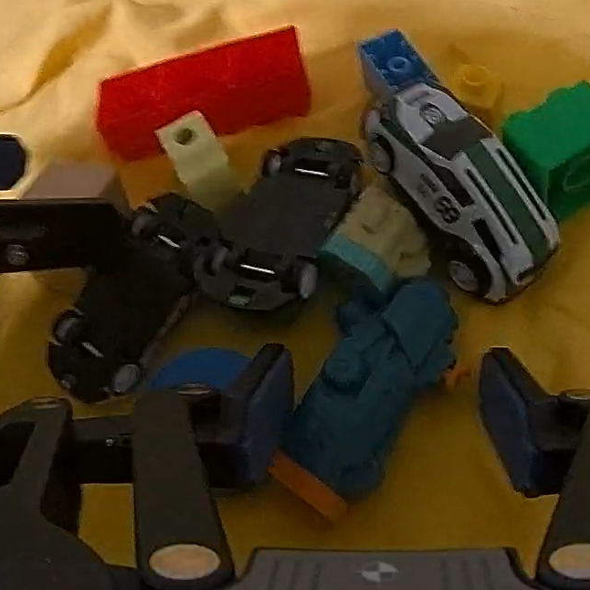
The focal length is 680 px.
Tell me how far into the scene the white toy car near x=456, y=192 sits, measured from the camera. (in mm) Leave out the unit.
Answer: 167
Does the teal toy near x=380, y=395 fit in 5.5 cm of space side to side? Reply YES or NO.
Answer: YES
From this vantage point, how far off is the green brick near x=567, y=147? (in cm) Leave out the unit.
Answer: 17.3
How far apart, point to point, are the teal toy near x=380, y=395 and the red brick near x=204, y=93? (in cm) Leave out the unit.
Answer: 11.4
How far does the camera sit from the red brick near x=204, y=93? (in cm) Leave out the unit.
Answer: 21.1
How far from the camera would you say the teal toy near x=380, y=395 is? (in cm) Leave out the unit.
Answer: 15.3
